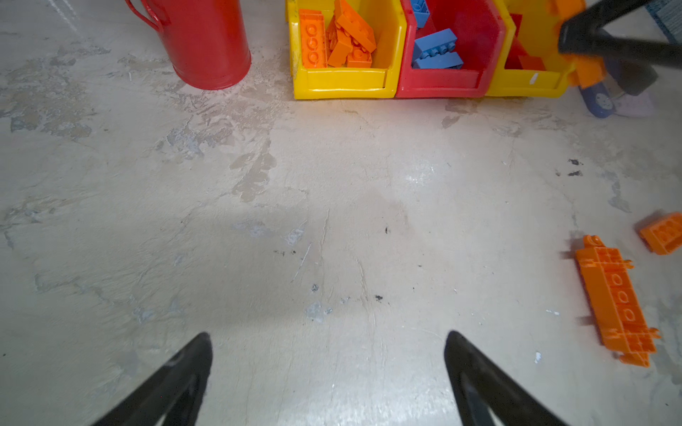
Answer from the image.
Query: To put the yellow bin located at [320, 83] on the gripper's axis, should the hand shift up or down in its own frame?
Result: The gripper should go up.
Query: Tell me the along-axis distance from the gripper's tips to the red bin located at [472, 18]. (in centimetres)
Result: Something like 30.1 cm.
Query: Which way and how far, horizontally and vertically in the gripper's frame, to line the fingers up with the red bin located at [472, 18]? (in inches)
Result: Go 7.3 in to the right and 5.9 in up.
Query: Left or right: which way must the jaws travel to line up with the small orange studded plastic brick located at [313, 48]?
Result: Left, no doubt.
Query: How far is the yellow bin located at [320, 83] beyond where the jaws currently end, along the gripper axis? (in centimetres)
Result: Still 22.8 cm.
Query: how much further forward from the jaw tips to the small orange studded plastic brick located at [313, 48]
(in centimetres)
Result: Around 28.2 cm forward.
